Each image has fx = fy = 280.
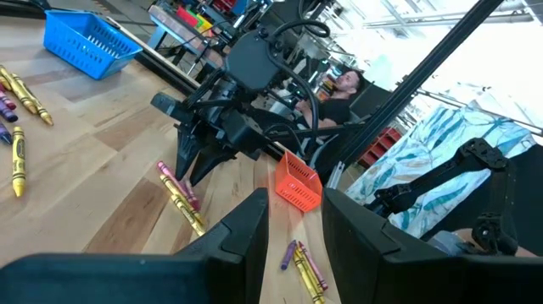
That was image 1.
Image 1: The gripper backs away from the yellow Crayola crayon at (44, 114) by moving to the right.
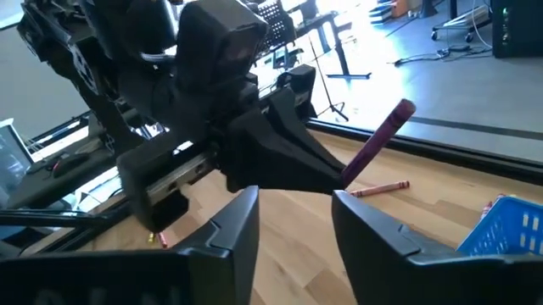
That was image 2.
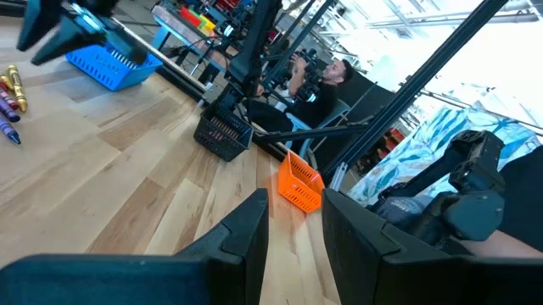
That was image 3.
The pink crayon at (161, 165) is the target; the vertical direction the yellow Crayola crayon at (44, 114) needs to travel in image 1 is down.
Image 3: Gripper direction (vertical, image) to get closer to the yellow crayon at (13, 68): up.
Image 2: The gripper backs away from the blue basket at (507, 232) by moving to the left.
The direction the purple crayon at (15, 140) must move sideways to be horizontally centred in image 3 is right.
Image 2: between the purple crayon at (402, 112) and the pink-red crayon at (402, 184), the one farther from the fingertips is the pink-red crayon.
